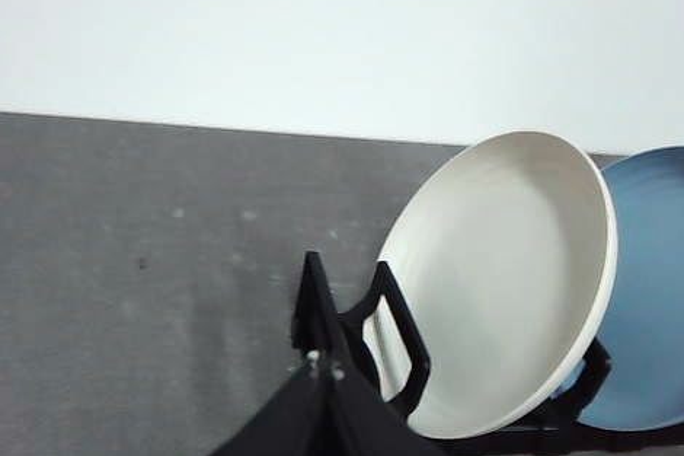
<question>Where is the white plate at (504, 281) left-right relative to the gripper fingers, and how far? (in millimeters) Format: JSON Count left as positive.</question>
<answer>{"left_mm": -115}</answer>
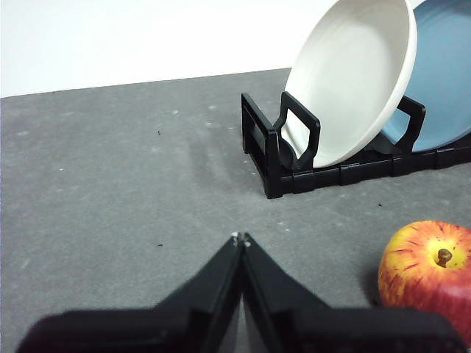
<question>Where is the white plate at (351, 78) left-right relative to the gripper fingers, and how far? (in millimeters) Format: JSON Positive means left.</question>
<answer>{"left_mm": -124}</answer>
